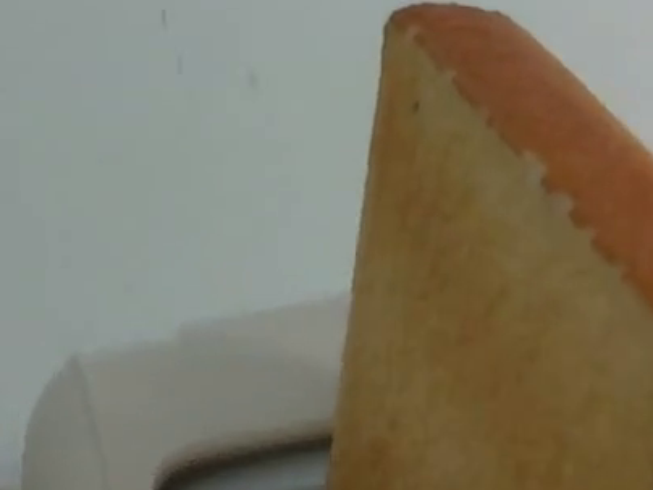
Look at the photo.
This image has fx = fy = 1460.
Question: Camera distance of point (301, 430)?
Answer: ~31.0 cm

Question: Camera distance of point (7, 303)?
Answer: ~45.9 cm

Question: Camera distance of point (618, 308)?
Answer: ~14.0 cm

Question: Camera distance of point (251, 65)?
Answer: ~44.5 cm

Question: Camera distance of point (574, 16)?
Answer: ~47.7 cm

